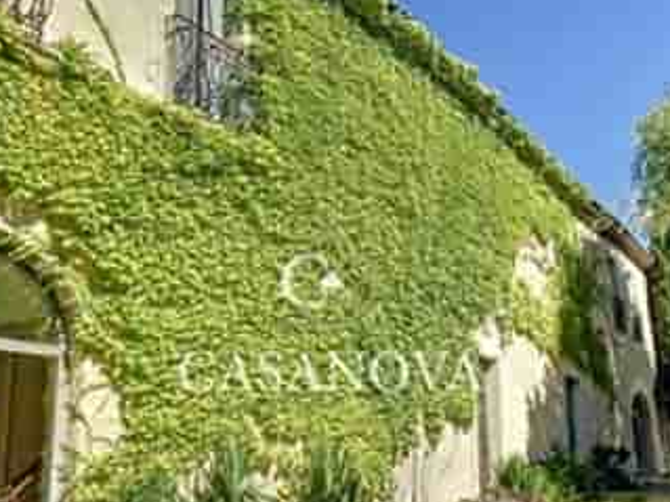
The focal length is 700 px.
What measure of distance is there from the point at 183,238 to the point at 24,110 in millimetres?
1720

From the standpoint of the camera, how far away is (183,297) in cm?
641

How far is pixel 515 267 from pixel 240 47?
6.42 m

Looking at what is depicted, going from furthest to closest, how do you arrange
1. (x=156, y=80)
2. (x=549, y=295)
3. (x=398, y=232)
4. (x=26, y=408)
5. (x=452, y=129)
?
1. (x=549, y=295)
2. (x=452, y=129)
3. (x=398, y=232)
4. (x=156, y=80)
5. (x=26, y=408)

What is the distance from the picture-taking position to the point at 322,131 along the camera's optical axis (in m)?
8.46

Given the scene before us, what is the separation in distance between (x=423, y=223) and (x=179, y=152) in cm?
427

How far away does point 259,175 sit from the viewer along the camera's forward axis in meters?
7.43

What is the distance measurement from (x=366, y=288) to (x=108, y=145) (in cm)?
373

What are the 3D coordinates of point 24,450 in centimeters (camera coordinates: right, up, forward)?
(-263, -169, 574)

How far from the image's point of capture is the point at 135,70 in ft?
21.9

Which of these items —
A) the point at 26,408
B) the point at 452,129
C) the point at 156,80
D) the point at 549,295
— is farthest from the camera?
the point at 549,295

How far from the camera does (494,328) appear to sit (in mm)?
11201

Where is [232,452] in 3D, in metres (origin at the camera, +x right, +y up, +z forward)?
(-0.91, -1.79, 6.03)

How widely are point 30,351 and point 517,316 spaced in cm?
836

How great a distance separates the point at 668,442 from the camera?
19.9 meters

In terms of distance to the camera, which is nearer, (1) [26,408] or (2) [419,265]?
(1) [26,408]

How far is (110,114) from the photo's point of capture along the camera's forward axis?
20.1 feet

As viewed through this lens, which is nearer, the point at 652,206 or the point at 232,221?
the point at 232,221

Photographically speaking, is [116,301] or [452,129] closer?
[116,301]

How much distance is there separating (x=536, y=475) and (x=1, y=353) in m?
7.82

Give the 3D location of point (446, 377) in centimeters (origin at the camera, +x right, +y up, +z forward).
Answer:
(157, -181, 978)

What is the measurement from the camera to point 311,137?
27.2 feet

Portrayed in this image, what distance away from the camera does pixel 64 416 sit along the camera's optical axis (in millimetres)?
5754
